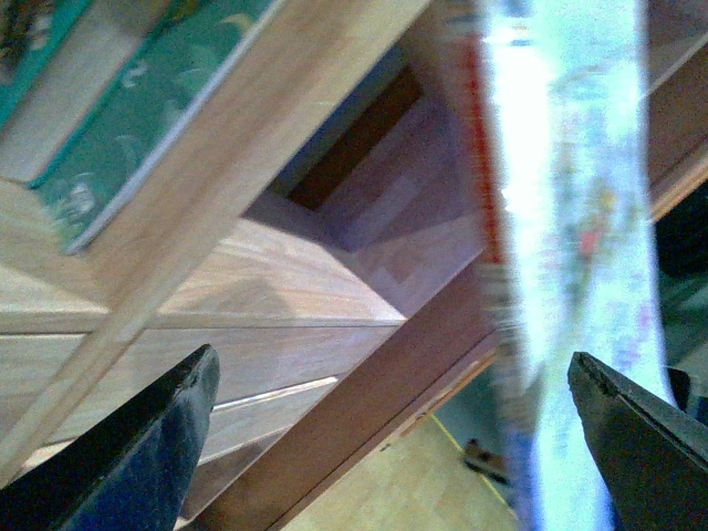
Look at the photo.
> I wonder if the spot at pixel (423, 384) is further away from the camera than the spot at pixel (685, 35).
yes
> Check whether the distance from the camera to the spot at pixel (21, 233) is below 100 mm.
no
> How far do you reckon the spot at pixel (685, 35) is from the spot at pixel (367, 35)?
579 mm
